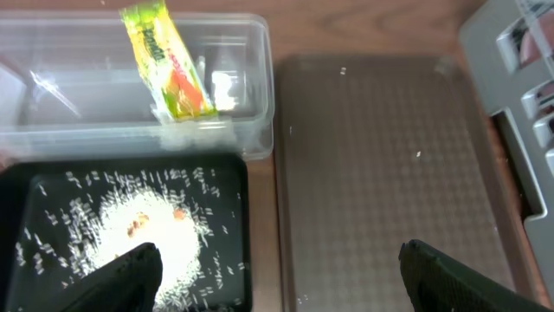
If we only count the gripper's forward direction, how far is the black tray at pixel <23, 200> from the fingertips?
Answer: Around 196 millimeters
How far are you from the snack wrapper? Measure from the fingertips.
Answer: Around 275 millimeters
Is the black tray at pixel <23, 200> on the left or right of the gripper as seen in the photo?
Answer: Left
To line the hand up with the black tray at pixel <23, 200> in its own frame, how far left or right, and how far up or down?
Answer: 297 millimeters left, 117 millimeters down
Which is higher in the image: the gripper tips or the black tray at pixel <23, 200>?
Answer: The black tray at pixel <23, 200>
